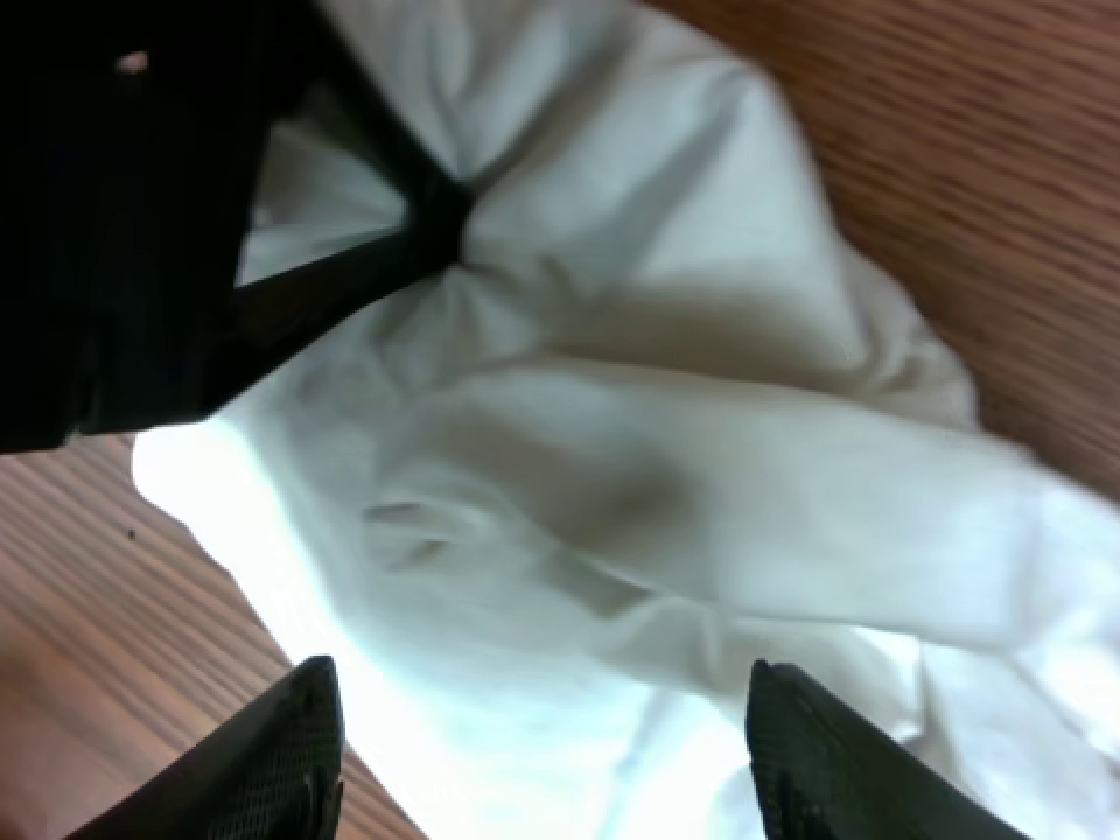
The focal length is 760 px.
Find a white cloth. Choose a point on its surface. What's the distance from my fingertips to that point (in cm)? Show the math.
Where the fingertips would meet: pixel (560, 695), depth ≈ 9.5 cm
White cloth: pixel (624, 470), depth ≈ 13.5 cm
Forward = object depth - fingertip depth = 13.5 - 9.5 = 4.0 cm
Right of the fingertips ≈ 1.1 cm
Down from the fingertips ≈ -2.6 cm
Total distance = √(forward² + right² + down²) = √(4.0² + 1.1² + (-2.6)²) = 4.9 cm
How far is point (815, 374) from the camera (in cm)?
12.8
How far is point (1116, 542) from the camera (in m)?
0.130
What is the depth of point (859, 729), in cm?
7.3
